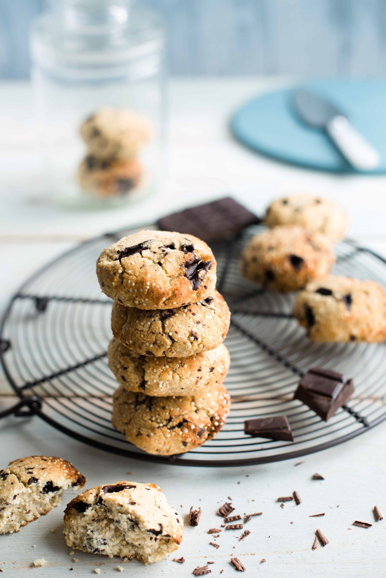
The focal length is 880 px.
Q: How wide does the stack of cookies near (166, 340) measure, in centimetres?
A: 5.7
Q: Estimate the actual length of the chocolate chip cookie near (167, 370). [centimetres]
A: 5.7
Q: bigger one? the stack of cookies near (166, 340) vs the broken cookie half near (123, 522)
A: stack of cookies
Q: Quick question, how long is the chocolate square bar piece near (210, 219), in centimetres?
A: 7.1
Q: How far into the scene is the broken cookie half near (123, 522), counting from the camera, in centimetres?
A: 40.3
